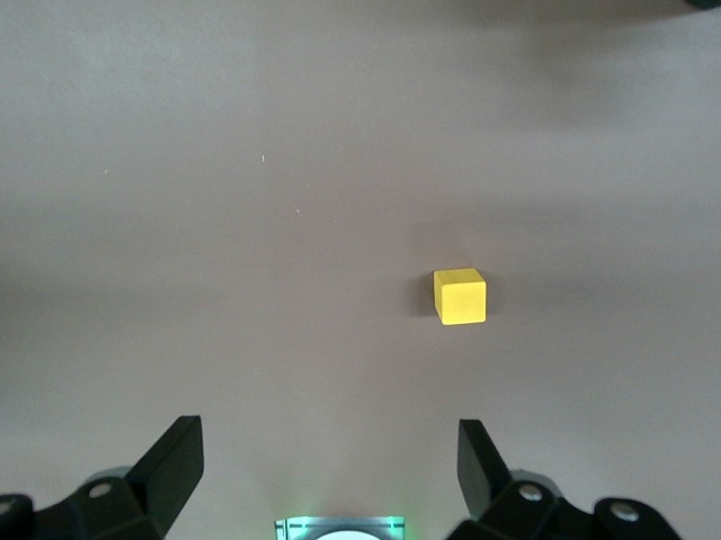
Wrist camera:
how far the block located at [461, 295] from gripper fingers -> Roughly 0.338 meters.
